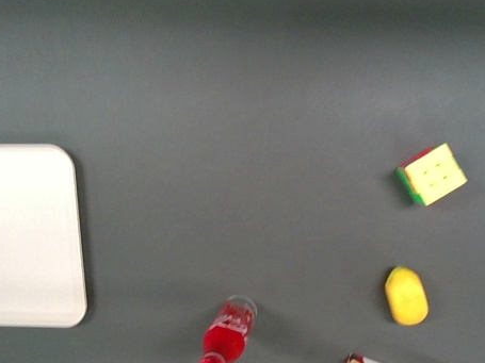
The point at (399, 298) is 2 inches above the table.
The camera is 23 inches above the table.
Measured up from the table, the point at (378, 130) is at 0 inches.
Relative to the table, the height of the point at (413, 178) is 2 inches.
